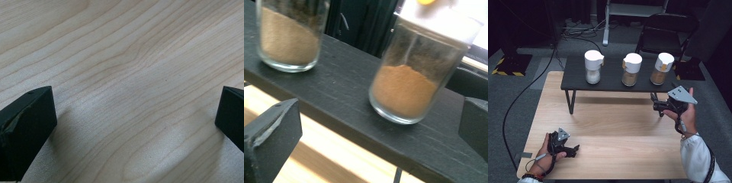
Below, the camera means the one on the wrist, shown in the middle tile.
- Farther one, the spot at (383, 36) or the spot at (458, 74)?
- The spot at (383, 36)
- depth from camera for the spot at (368, 43)
In m, please.
- 2.54 metres
- From the camera, how far is the spot at (479, 44), in m?
- 1.59 metres
- How far away does the spot at (351, 33) sit from the point where this was shot, in m?
- 2.26 metres
